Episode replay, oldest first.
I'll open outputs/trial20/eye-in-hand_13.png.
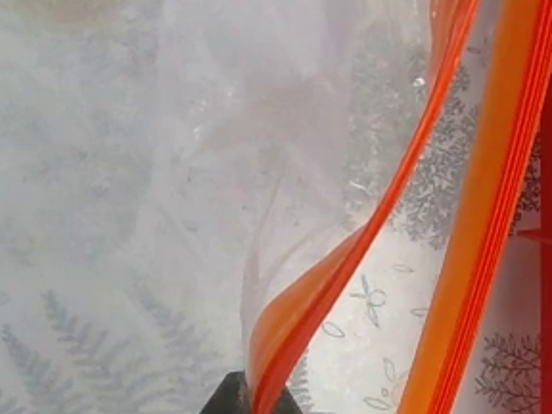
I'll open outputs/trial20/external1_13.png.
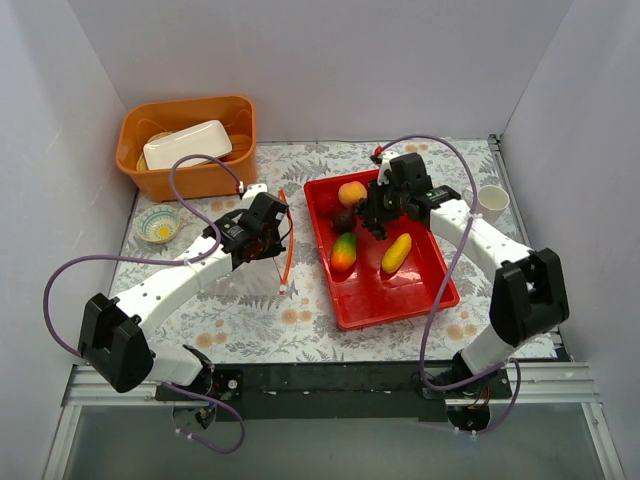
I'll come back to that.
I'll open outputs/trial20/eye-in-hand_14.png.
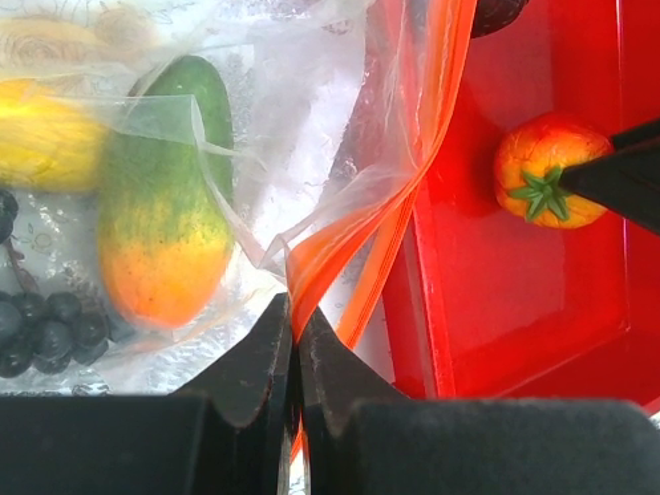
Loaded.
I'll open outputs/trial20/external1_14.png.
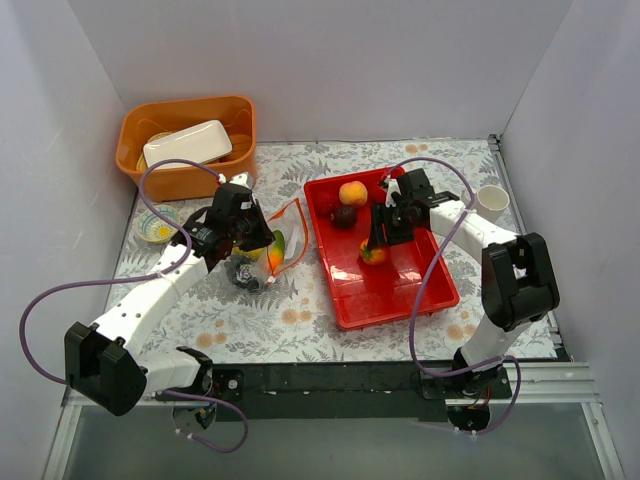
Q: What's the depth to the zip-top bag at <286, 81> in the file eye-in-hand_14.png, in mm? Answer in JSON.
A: {"estimate_mm": 318}
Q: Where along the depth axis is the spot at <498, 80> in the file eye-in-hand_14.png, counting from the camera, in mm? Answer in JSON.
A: {"estimate_mm": 377}
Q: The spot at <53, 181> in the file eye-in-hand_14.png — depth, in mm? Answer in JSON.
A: {"estimate_mm": 240}
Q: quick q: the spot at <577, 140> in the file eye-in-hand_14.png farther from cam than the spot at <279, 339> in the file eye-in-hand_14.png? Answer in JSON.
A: {"estimate": true}
